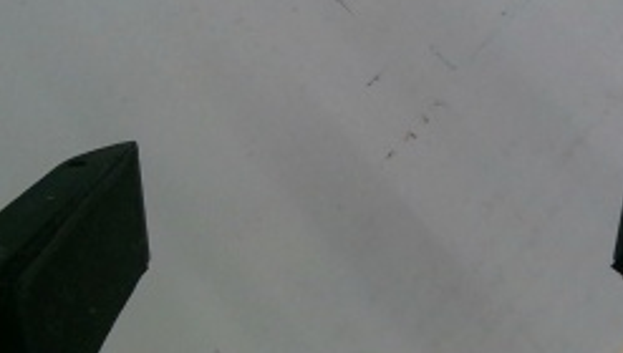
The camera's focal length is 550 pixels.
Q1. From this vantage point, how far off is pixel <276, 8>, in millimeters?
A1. That's 232 millimeters.

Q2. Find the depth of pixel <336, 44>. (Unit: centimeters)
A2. Pixel <336, 44> sits about 22.9 centimeters away.

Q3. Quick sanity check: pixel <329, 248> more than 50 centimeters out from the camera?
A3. No

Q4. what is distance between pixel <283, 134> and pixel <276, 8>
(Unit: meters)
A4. 0.055 meters or so.

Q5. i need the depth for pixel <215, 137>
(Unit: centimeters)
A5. 22.9 centimeters or so.

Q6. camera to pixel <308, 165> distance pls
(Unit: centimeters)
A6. Maybe 22.6 centimeters.

